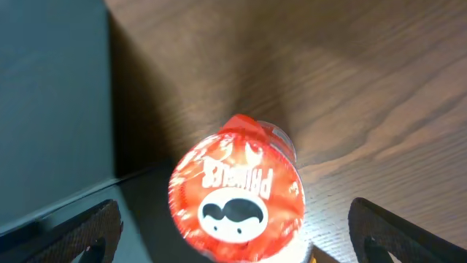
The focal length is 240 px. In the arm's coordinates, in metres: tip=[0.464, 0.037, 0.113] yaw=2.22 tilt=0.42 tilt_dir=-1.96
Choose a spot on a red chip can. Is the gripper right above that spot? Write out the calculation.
Red chip can: pixel (237, 193)
Where the gripper would land: (244, 192)
Error right in the picture ≈ -0.003 m
Error up in the picture ≈ 0.000 m
Picture right, in the arm's axes = (cos(yaw), sin(yaw)) = (cos(2.22), sin(2.22)) = (-0.605, 0.797)
Picture up, in the arm's axes = (-sin(yaw), cos(yaw)) = (-0.797, -0.605)
Move = error right × picture right + error up × picture up = -0.003 × (-0.605, 0.797) + 0.000 × (-0.797, -0.605) = (0.002, -0.002) m
Target = tip + move = (0.464, 0.037) + (0.002, -0.002) = (0.466, 0.035) m
Length of the move = √(0.002² + (-0.002)²) = 0.003 m
Lined up (within 0.02 m)? 0.003 < 0.02, so yes
